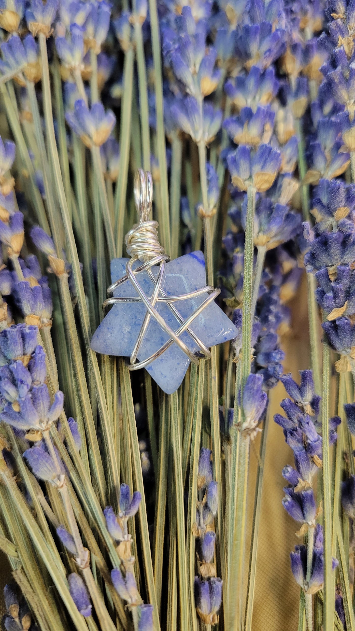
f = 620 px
What length does the pendant @ (x=159, y=303) have? [millimetres]
Answer:
Roughly 45 millimetres.
How long is it, the wire bail loop? [millimetres]
Answer:
Around 19 millimetres long.
the blue aventurine stone how wide
[millimetres]
Answer:
26 millimetres, roughly.
Please estimate the real-world length of the silver wire wrap @ (x=151, y=257), taking its longest visible dimension. [millimetres]
Answer:
That's around 41 millimetres.
